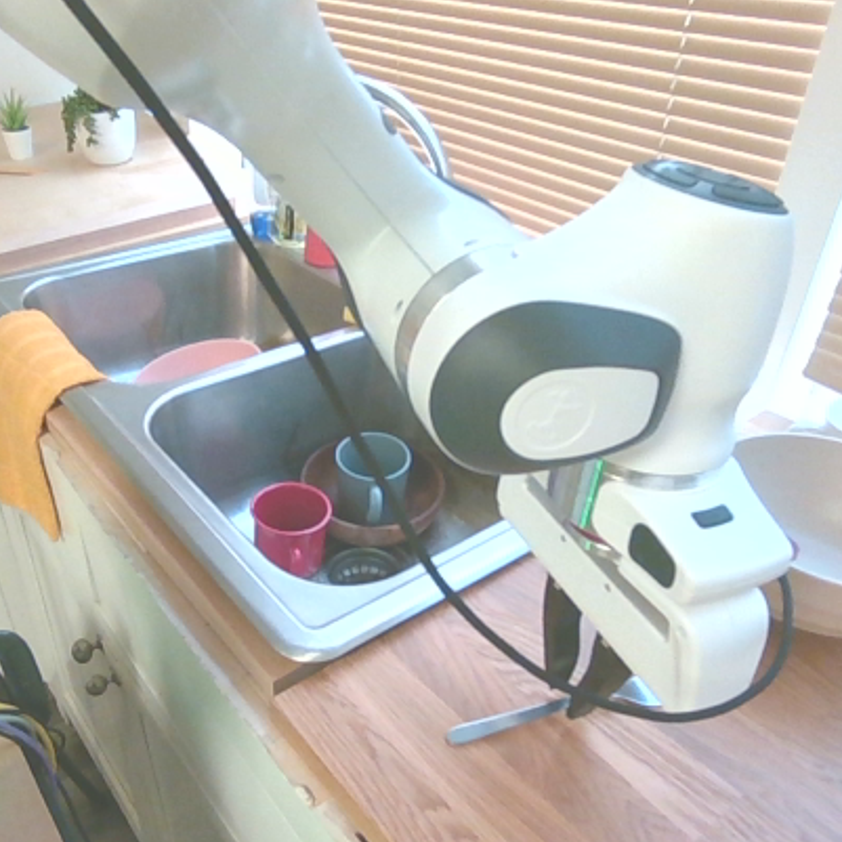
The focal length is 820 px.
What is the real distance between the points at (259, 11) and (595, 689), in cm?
41.7
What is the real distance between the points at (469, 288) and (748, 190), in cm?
11.8
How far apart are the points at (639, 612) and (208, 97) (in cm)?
32.7
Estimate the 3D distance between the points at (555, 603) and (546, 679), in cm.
6.6
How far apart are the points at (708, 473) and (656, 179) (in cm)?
14.3
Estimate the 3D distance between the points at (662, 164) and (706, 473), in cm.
14.6
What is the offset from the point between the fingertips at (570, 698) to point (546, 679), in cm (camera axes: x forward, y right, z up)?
0.7, -1.4, 1.1
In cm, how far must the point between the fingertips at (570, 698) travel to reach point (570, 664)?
2.2
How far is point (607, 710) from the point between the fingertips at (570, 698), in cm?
3.2
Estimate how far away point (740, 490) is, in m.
0.41
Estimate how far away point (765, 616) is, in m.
0.40
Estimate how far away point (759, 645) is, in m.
0.40
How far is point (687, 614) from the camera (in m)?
0.39
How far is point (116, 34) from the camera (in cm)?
23.3
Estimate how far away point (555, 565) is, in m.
0.51
